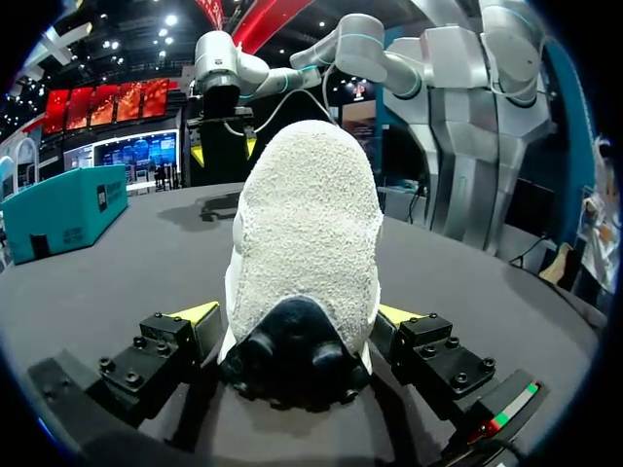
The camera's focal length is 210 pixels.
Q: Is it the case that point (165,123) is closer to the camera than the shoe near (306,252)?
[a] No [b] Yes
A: [a]
